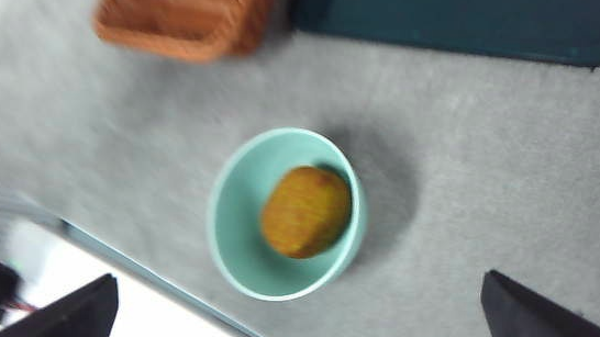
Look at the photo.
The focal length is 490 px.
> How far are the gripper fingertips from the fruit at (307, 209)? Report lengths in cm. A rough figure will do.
About 22 cm.
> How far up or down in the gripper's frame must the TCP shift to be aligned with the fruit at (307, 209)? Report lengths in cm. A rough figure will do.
It's 8 cm down.
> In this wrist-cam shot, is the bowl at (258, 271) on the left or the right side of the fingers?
From what I can see, left.
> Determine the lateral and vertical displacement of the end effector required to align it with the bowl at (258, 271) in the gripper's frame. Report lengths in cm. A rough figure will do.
It's 3 cm left and 13 cm down.
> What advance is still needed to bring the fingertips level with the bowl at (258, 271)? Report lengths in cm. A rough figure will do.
Close to 21 cm.
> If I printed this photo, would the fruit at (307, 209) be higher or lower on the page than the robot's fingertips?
In the photo, the fruit at (307, 209) appears higher than the robot's fingertips.
